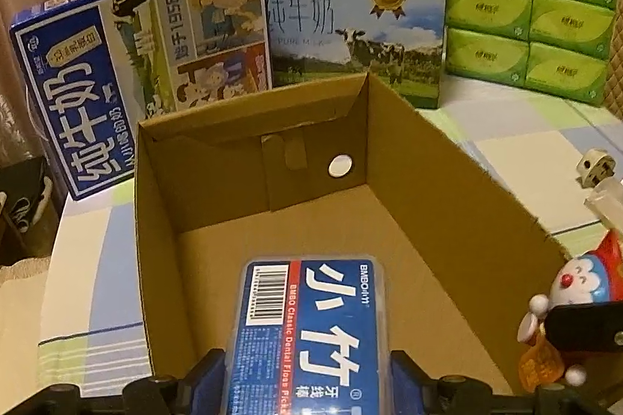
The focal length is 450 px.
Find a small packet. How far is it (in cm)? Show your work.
Location: (308, 404)
Edges: (227, 370), (388, 367)
Size in pixels = √((388 - 227)² + (370 - 367)²) = 161 px
Real size ≈ 5.0 cm
Depth = focal length · real size / size in pixels = 450 · 5.0 / 161 = 14.0 cm
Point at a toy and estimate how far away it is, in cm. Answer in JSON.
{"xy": [599, 276], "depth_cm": 15.3}
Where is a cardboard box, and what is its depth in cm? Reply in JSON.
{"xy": [171, 38], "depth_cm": 42.8}
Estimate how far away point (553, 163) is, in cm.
49.0
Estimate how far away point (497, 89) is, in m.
0.63
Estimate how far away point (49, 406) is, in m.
0.08
